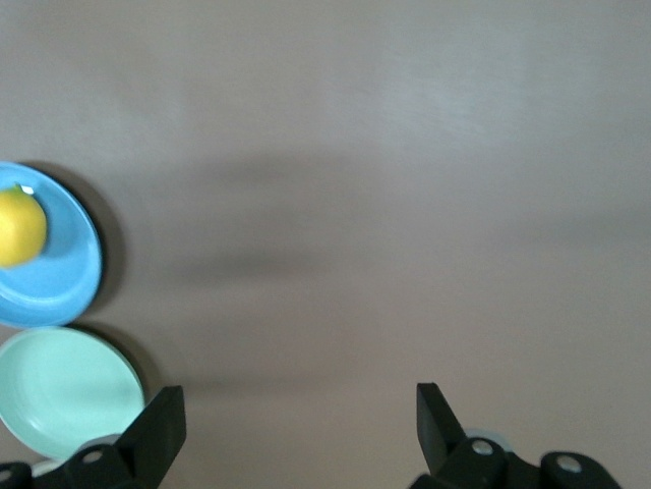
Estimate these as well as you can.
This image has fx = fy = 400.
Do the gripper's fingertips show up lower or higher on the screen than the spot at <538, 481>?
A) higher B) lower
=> A
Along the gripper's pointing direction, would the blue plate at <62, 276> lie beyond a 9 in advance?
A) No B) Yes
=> B
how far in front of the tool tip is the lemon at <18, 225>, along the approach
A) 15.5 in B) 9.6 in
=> B
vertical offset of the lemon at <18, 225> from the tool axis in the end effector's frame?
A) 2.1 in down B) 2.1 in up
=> B
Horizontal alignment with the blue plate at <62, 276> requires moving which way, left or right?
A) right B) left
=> B
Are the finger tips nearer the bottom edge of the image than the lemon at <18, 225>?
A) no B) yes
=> B
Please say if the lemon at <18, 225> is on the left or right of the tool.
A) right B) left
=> B
